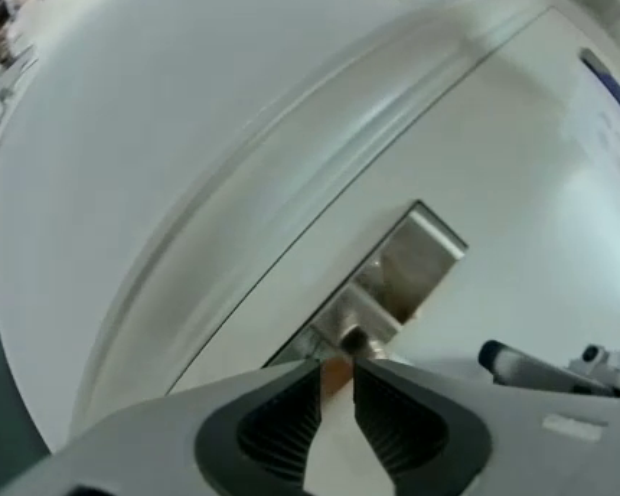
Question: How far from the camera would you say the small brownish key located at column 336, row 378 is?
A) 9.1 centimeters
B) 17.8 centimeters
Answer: B

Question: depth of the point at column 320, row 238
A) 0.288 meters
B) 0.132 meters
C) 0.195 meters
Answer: C

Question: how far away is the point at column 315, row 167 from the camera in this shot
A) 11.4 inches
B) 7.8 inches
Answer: B

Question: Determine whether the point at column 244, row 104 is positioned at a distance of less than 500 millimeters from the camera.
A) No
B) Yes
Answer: B

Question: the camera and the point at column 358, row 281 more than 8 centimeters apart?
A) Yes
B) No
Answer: A

